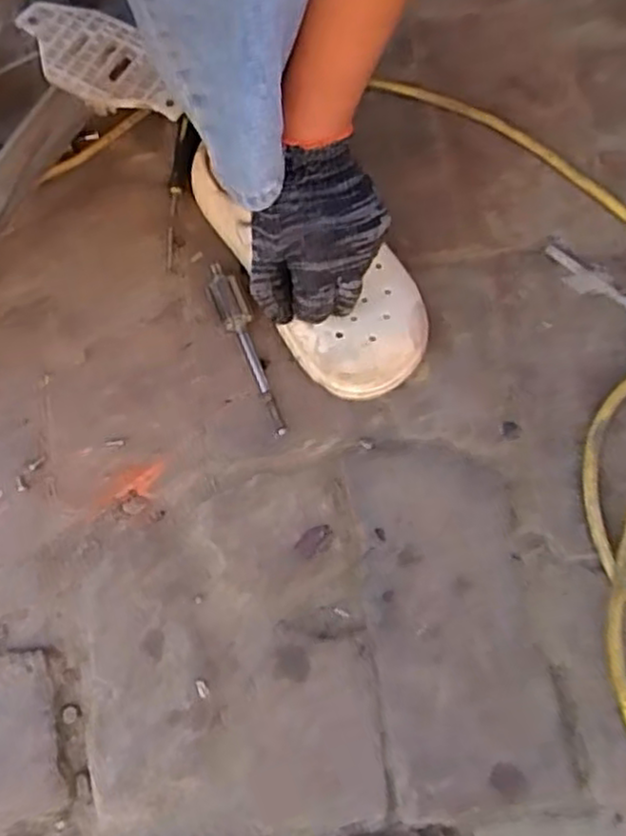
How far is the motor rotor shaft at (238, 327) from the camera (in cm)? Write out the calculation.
Edge pixels: (215, 263), (283, 435)
True span ≈ 14.4 cm
Span in pixels = sqrt((283 - 215)^2 + (435 - 263)^2) = 185 px
Focal length ≈ 720 px
Depth = focal length * true span / span in pixels = 720 * 14.4 / 185 = 56.0 cm
